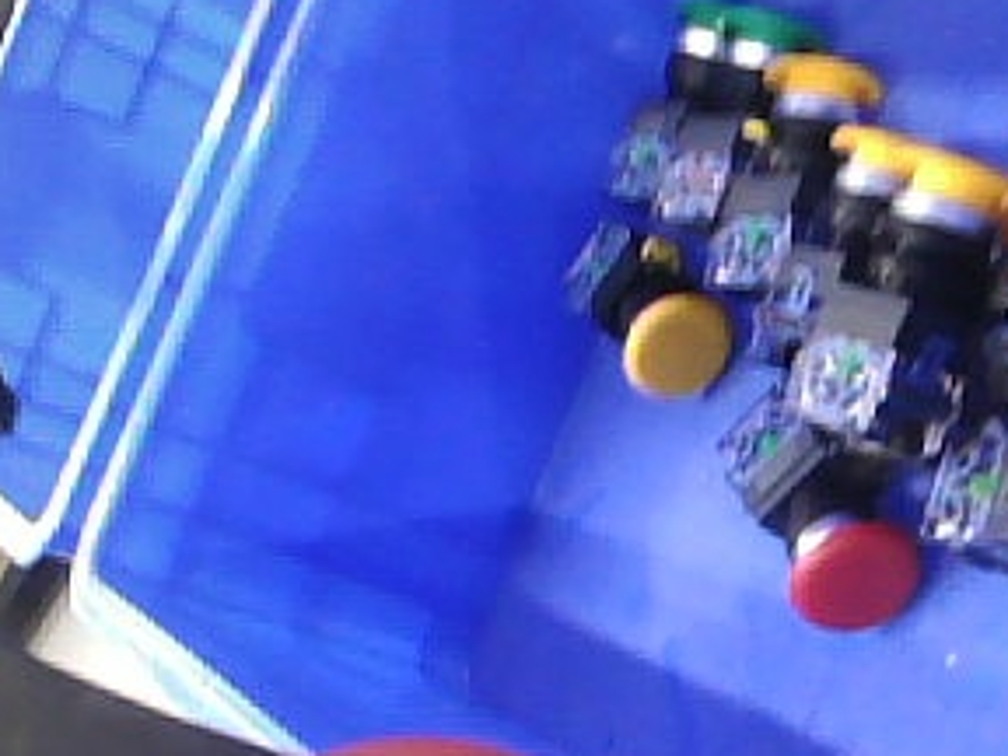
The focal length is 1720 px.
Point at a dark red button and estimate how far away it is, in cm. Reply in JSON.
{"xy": [855, 575], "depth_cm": 48.5}
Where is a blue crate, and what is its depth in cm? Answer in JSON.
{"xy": [397, 505], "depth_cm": 63.5}
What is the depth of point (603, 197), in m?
0.65
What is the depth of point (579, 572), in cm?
62.2
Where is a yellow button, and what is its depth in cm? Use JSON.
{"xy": [677, 348], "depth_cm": 58.6}
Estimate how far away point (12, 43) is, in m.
0.96
